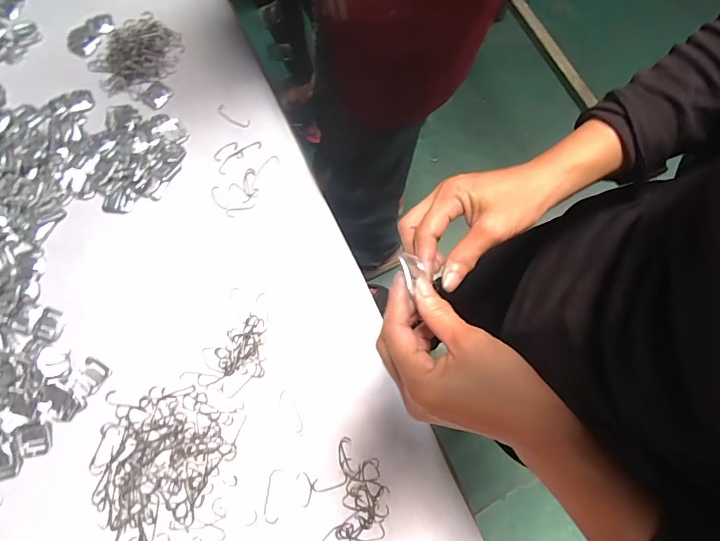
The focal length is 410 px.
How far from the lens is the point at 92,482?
1.303 feet

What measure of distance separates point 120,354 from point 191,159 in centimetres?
23.5

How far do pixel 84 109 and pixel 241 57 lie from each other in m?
0.206

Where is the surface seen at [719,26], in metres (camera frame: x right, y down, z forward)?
(0.248, -0.168, 0.286)

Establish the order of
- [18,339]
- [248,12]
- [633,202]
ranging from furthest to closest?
[248,12] → [18,339] → [633,202]

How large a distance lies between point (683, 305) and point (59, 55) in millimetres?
712

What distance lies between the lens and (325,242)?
45.1cm

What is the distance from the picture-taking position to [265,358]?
1.402 ft

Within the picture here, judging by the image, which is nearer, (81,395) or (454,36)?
(81,395)

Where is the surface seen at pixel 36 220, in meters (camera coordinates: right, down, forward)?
(-0.368, -0.057, 0.471)

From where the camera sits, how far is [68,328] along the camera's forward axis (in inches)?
17.38

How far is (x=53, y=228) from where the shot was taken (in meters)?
0.471

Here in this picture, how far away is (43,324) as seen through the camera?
0.438 m

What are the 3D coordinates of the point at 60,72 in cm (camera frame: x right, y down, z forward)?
(-38.6, -25.5, 53.4)

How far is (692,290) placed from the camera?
22.3 cm

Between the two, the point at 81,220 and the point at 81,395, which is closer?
the point at 81,395

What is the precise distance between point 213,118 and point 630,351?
492 millimetres

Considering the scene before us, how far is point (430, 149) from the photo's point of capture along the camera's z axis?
1346mm

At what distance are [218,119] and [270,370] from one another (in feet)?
1.020

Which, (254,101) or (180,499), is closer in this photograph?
(180,499)

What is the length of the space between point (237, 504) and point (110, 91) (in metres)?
0.502

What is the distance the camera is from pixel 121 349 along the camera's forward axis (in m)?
0.434

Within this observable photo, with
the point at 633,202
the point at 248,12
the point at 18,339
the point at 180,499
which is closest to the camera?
the point at 633,202
